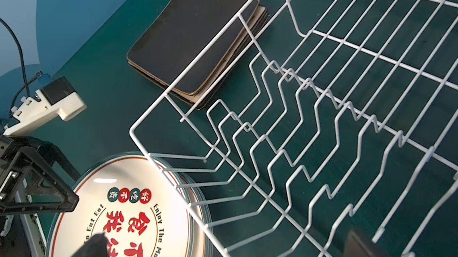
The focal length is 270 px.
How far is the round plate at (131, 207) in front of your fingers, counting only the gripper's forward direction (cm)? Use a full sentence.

Counting only the direction the gripper points, the round plate at (131, 207) is ahead of the jaw tips by 21.3 cm.

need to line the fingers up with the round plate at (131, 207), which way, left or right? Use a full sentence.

To grasp the round plate at (131, 207), the jaws have to slide left.

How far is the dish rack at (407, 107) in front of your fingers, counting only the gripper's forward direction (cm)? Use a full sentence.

In the gripper's forward direction, the gap from the tips to the dish rack at (407, 107) measures 21.8 cm.

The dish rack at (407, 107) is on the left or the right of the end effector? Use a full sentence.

In this image, the dish rack at (407, 107) sits on the gripper's right.

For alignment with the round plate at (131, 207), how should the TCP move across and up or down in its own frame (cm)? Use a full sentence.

To line the gripper up with the round plate at (131, 207) in its own frame, it should move 12.7 cm to the left and 21.4 cm down.

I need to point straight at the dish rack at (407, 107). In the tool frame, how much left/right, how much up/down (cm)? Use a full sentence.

To line the gripper up with the dish rack at (407, 107) in its own frame, it should move 21.8 cm to the right and 6.5 cm down.

